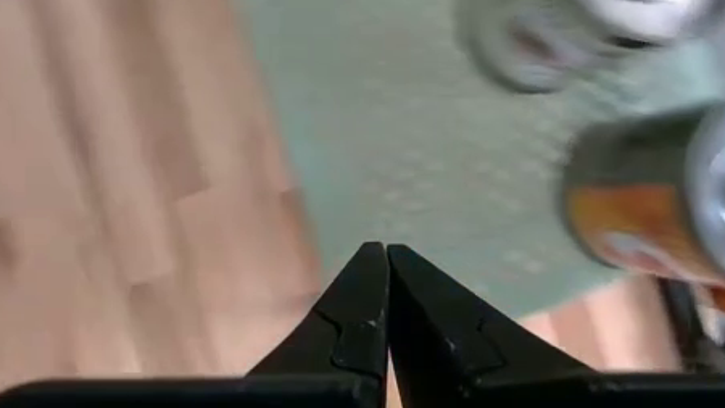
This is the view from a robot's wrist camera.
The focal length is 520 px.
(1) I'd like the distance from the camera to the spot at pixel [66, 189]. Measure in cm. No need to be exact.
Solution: ~36 cm
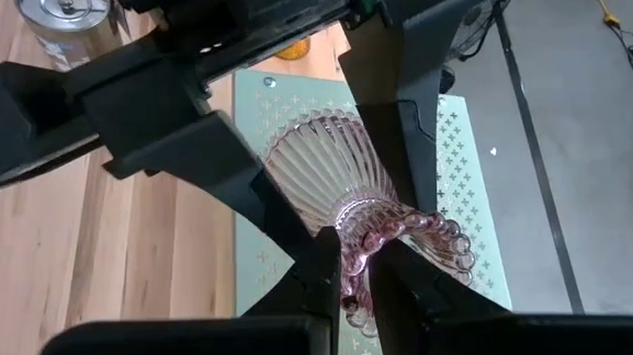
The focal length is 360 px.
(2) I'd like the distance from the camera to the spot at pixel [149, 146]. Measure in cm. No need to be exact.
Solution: ~9 cm
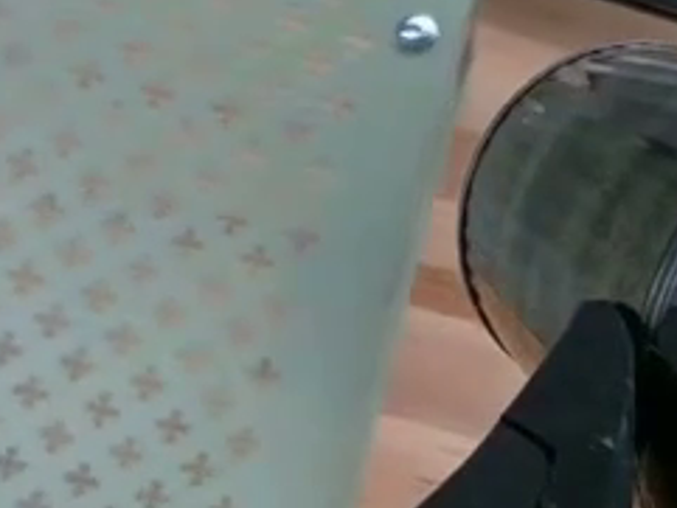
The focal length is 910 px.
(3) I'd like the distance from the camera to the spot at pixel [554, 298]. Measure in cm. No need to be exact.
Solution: ~12 cm
